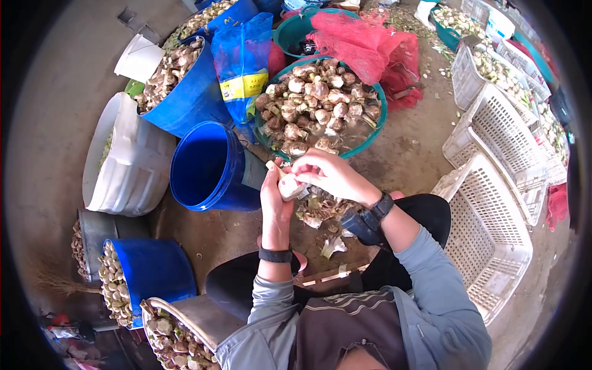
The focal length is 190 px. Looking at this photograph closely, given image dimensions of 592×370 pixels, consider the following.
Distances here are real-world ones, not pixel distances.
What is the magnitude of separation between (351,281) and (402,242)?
0.213m

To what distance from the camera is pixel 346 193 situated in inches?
11.78

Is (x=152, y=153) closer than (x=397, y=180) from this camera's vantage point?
No

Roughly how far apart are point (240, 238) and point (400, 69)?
1.281 metres

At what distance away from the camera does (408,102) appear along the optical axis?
74.3 cm

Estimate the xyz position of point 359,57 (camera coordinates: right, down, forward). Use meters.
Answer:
(0.254, -0.495, 0.565)

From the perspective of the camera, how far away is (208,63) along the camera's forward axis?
659 mm

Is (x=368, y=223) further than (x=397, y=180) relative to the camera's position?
No

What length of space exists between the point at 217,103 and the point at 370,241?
91.3 centimetres

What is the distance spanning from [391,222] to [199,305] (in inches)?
27.91

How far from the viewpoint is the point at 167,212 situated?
1.112 m

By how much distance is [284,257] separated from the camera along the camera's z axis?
0.342 m

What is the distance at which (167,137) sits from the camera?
97.2cm

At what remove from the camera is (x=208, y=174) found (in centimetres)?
81.0

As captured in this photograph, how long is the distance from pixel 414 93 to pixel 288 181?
86.0 centimetres

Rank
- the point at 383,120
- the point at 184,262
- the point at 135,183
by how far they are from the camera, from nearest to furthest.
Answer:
the point at 383,120
the point at 135,183
the point at 184,262

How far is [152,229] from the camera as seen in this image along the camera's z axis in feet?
3.847

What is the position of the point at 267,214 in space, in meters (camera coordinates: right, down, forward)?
(-0.046, 0.050, 0.347)

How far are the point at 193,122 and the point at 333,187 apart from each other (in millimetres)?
835

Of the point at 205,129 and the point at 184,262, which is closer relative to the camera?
the point at 205,129

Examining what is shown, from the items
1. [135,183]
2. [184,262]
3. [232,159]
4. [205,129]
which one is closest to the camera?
[232,159]

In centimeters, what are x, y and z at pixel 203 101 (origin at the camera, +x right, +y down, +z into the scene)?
(-43.0, -41.4, 76.9)

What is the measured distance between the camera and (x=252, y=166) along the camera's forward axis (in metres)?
0.681
